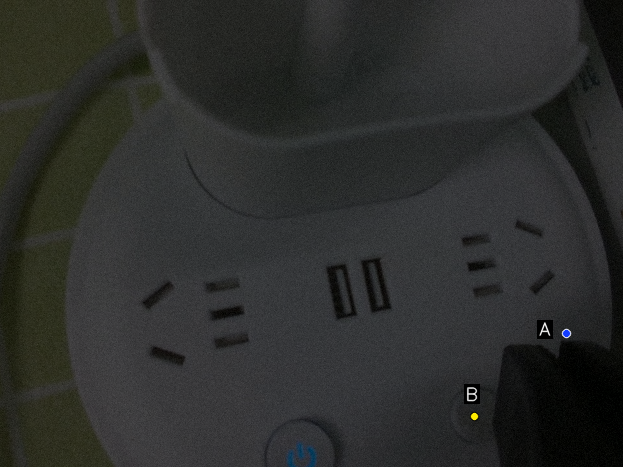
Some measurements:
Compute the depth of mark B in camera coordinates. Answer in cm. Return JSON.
{"answer_cm": 13.5}

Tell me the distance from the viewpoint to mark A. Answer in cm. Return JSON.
{"answer_cm": 14.2}

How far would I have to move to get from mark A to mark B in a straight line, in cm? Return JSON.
{"answer_cm": 3.1}

